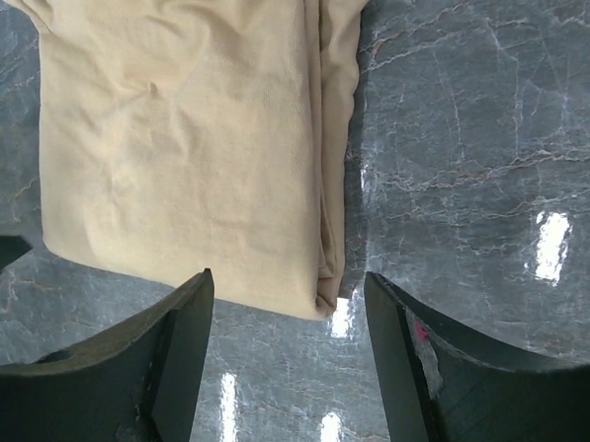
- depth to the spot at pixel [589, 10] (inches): 5.8
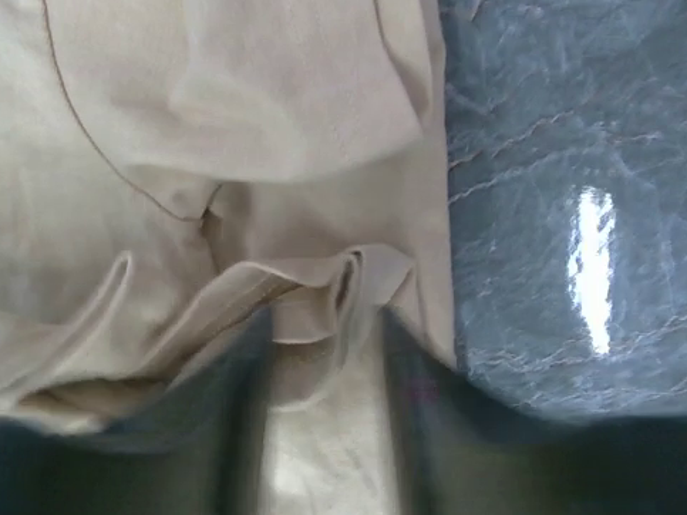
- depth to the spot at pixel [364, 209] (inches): 6.8
